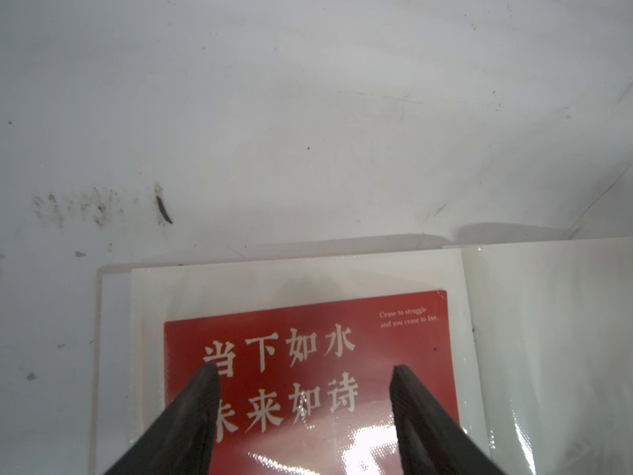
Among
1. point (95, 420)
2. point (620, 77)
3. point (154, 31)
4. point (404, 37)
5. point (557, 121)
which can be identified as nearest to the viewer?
point (95, 420)

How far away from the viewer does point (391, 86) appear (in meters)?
0.174

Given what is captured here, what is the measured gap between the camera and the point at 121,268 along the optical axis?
0.121 meters

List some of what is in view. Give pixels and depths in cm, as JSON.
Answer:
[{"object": "red card", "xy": [409, 341], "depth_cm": 14.1}]

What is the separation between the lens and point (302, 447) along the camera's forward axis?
0.123m

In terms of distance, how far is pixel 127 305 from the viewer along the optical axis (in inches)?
4.68

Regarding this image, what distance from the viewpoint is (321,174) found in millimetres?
152

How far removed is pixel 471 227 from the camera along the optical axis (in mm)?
176

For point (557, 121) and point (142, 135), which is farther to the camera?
point (557, 121)

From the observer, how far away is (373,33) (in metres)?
0.177

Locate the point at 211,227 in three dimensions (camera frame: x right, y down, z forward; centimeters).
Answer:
(-5.3, -0.5, 13.3)

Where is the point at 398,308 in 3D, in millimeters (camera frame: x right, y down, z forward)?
(43, 35, 141)

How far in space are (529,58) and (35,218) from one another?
0.340 meters

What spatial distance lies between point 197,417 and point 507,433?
171 mm

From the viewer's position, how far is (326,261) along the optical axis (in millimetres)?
139

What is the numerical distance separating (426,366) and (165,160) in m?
0.167

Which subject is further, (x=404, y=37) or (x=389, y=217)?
(x=404, y=37)

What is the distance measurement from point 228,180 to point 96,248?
0.215 feet
